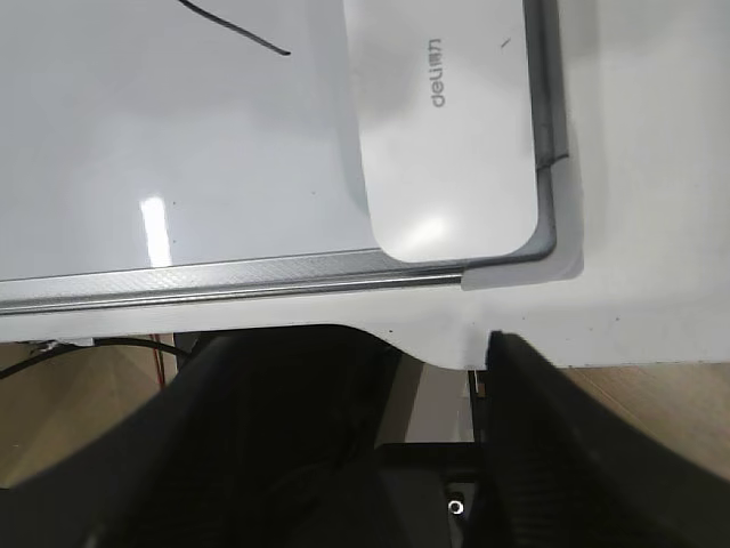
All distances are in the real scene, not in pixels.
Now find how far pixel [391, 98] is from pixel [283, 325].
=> 0.125 m
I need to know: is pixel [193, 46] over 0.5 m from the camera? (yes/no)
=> no
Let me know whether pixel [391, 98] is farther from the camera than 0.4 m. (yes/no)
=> no
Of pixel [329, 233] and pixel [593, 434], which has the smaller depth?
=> pixel [593, 434]
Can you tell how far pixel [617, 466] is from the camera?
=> 0.073 m
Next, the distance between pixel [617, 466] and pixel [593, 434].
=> 0.008 m
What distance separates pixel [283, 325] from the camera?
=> 0.275 m
